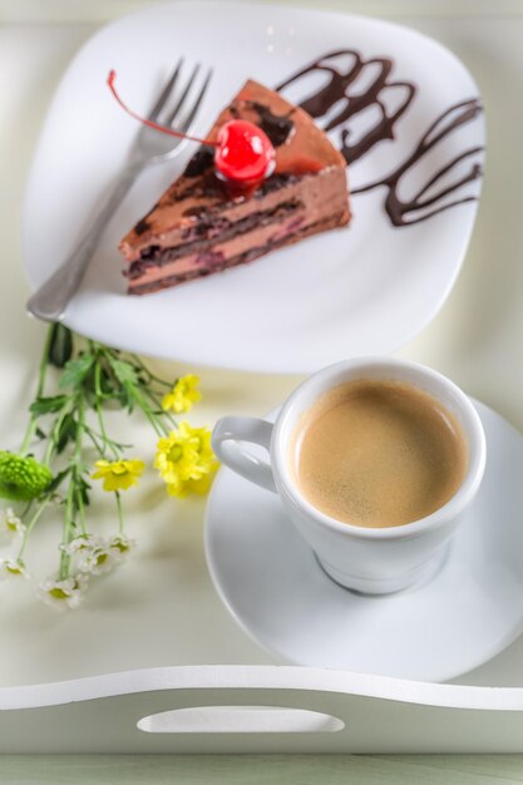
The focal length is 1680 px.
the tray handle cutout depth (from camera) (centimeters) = 56
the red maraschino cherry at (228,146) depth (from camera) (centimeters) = 66
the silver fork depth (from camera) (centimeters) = 69
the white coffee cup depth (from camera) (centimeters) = 53
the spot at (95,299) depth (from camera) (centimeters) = 65
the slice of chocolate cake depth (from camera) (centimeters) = 70
